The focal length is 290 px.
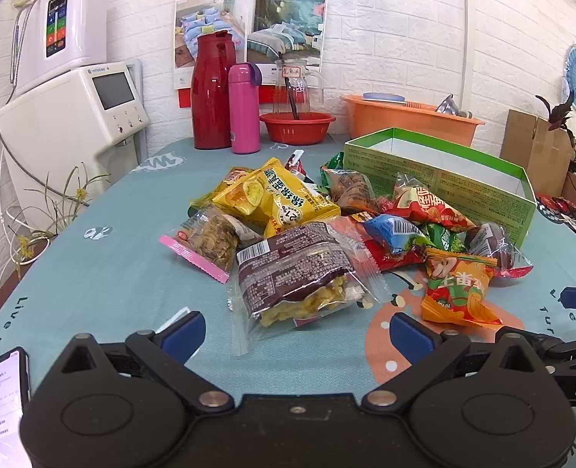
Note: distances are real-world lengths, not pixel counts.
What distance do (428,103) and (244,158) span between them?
573 millimetres

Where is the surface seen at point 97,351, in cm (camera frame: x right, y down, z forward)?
(-6.0, 3.6, 6.9)

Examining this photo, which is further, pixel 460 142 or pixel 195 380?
pixel 460 142

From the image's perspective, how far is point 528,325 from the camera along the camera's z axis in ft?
0.585

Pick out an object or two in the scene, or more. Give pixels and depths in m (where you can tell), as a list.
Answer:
- open green box (444, 178): 0.308 m
- brown-and-clear packet (299, 277)
- orange packet (457, 288): 0.190 m
- pink bottle (245, 109): 0.537 m
- yellow packet (276, 200): 0.263 m
- red bowl (297, 128): 0.601 m

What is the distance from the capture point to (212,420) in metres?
0.050

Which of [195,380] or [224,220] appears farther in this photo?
[224,220]

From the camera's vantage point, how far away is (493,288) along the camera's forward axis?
223 mm

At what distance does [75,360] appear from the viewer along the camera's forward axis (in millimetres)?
66

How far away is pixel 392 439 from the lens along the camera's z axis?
0.043 metres

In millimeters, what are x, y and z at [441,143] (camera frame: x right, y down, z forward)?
(287, -175, 462)

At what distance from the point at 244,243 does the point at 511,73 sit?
3.303ft

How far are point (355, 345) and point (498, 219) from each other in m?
0.251

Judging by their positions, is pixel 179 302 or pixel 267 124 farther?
pixel 267 124

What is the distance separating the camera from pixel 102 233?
0.320m

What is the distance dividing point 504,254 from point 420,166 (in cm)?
15.5

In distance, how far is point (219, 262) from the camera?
0.249 meters

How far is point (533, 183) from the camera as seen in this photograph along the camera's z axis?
2.129ft
